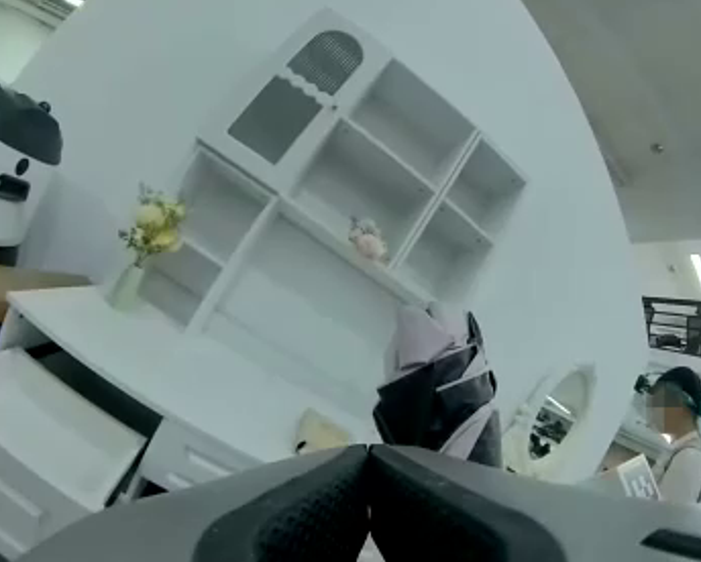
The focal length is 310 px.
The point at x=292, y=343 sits 1.2 m from the camera.
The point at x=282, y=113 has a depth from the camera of 0.9 m.
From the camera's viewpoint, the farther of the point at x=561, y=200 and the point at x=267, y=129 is the point at x=561, y=200.
